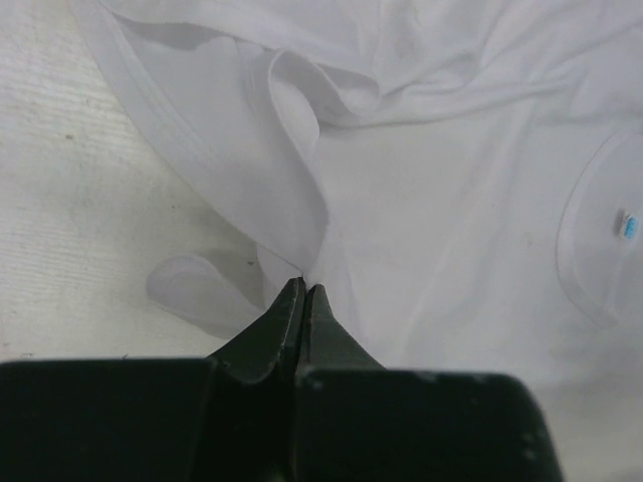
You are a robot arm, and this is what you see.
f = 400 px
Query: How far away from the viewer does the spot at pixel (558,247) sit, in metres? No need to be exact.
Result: 0.35 m
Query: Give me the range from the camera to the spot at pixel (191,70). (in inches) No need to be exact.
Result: 9 in
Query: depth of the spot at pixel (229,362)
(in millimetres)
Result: 76 mm
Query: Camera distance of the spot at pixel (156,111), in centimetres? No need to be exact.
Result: 23 cm
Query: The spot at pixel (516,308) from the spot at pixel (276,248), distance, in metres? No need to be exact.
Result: 0.23 m
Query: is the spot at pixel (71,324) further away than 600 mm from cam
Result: No
